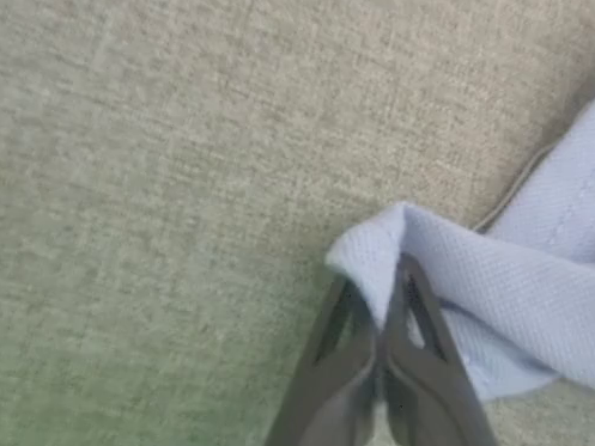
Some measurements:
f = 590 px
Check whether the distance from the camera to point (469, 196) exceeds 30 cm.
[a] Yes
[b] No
b
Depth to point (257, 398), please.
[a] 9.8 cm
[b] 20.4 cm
a
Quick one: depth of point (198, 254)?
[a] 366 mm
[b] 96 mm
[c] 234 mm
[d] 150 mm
b
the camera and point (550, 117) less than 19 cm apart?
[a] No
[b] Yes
b
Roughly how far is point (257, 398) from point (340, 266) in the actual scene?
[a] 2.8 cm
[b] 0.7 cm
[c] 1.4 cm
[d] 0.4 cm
a
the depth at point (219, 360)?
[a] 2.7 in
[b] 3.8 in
b
